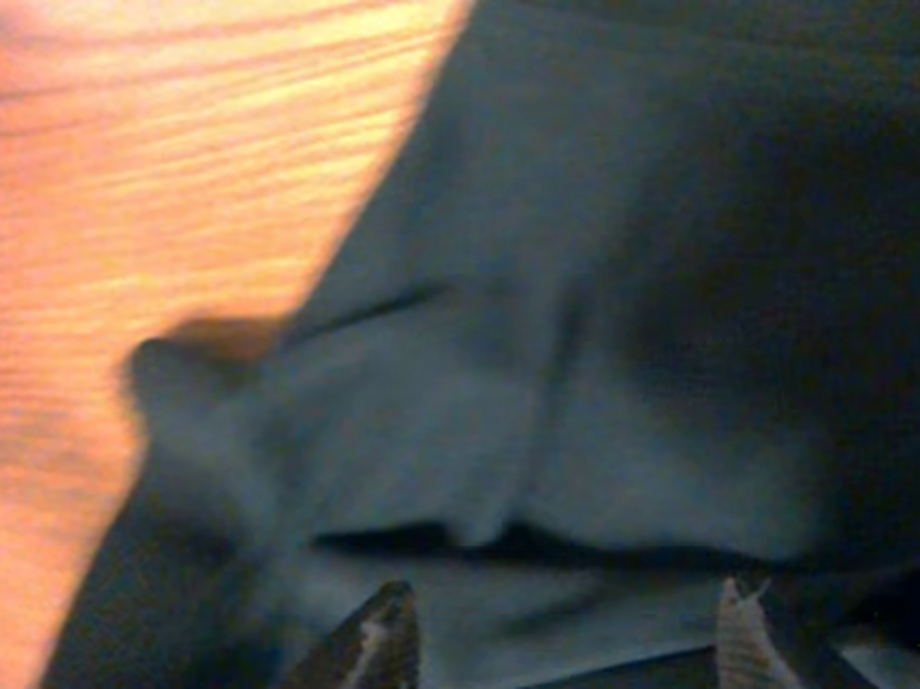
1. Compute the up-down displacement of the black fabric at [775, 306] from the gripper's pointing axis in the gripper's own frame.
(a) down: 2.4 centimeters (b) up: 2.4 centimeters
b
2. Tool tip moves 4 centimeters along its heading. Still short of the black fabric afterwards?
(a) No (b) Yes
b
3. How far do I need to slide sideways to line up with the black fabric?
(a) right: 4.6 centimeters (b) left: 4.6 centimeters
a
